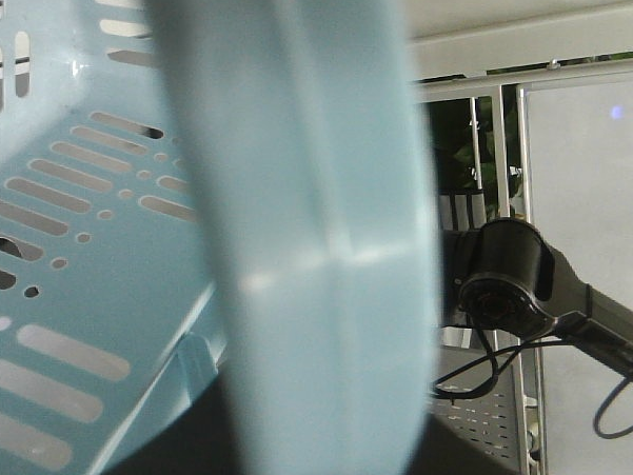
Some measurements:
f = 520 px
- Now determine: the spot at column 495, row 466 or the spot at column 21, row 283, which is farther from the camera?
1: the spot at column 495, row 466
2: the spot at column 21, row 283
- 2
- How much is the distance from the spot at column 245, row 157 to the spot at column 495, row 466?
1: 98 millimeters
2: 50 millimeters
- 2
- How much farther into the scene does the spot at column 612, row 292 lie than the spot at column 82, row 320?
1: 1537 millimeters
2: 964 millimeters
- 2
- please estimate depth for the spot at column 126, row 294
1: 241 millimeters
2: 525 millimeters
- 1
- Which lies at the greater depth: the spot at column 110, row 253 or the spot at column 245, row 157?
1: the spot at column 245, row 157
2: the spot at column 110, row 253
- 2
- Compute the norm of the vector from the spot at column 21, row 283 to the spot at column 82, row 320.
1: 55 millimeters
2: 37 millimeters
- 2
